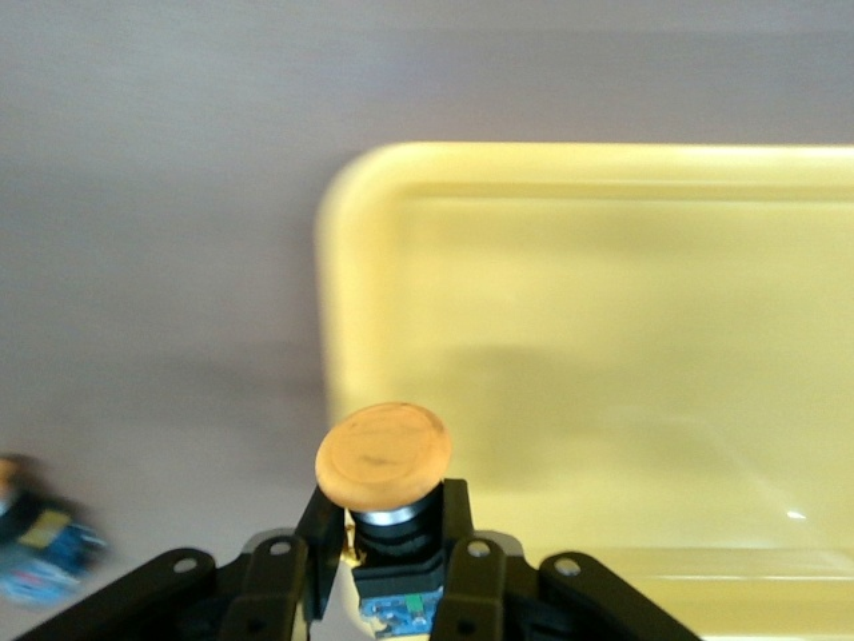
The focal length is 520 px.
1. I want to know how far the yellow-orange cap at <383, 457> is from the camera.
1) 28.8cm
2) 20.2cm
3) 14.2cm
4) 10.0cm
3) 14.2cm
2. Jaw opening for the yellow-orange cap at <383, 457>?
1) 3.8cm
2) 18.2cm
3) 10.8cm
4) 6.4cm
1) 3.8cm
